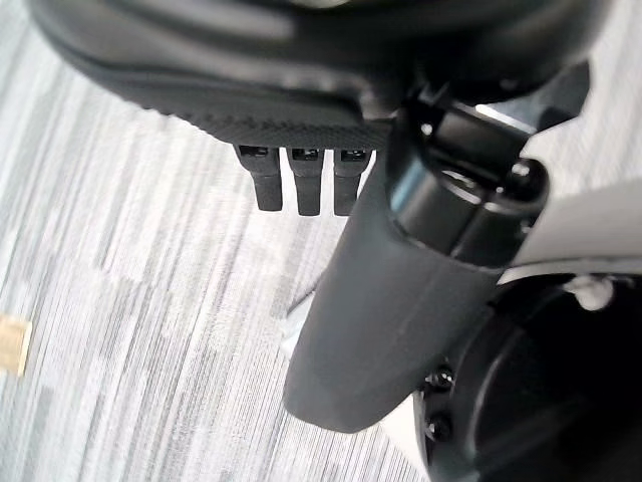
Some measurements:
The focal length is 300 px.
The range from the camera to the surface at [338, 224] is 0.519 meters.
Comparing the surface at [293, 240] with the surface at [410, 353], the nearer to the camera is the surface at [410, 353].
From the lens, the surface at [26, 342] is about 0.541 meters away.
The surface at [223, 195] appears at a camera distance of 0.529 meters.
